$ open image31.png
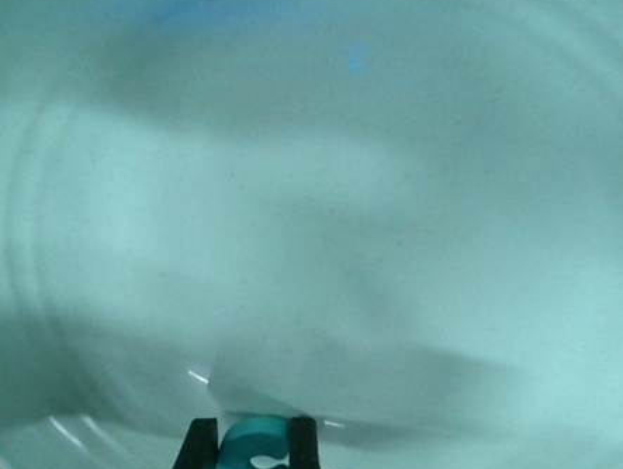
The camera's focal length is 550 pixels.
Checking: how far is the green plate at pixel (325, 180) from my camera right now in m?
0.120 m.

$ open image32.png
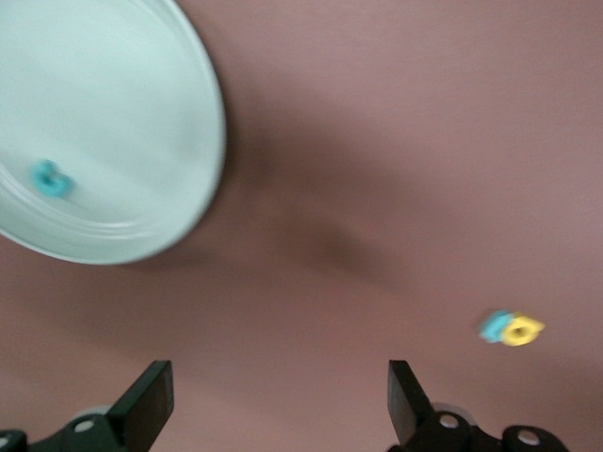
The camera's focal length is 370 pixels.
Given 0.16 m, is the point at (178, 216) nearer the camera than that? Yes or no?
No.

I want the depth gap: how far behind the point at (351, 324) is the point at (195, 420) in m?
0.051 m.

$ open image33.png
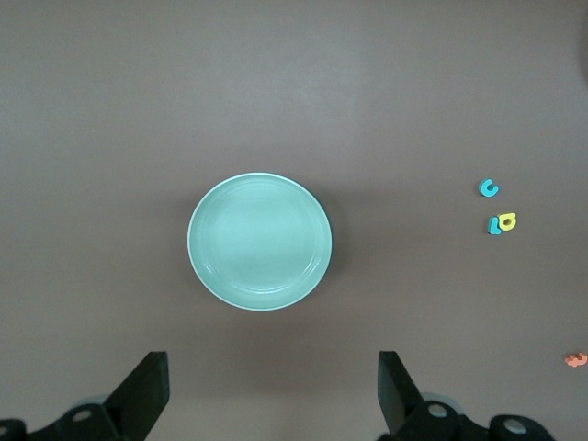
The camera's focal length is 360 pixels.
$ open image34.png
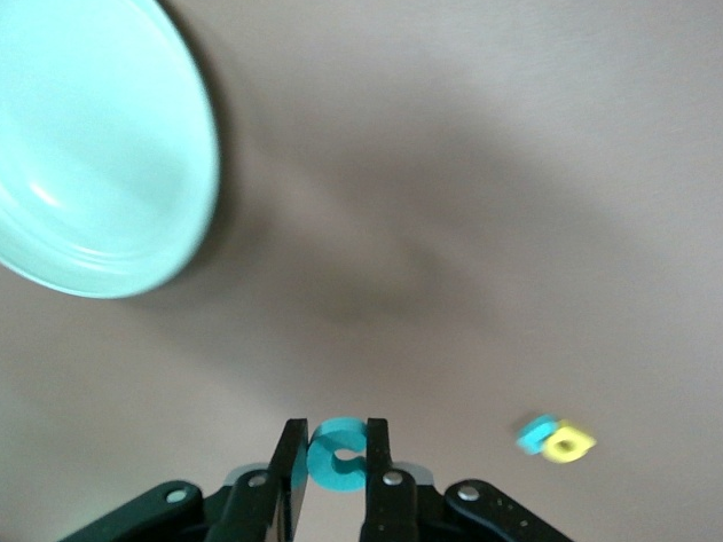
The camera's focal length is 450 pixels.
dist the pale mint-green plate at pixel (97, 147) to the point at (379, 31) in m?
0.177 m.

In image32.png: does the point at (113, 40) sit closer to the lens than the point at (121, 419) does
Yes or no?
No.

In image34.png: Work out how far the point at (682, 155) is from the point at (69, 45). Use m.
0.321 m.

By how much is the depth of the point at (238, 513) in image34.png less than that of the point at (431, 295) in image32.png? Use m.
0.186 m.

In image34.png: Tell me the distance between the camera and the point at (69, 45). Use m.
0.242 m.

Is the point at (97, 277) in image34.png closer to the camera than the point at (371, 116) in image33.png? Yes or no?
Yes.

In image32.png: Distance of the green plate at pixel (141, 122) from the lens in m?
0.239 m.

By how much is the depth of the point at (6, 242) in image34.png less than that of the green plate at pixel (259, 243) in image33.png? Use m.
0.228 m.

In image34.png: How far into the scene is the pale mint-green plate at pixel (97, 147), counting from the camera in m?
0.262 m.

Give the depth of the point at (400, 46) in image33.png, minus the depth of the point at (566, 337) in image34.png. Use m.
0.201 m.

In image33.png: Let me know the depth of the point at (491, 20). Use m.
0.454 m.

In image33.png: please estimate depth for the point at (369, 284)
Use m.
0.534 m.

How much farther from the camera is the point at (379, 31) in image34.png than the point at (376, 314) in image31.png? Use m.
0.078 m.

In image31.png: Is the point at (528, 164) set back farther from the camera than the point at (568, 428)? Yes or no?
No.

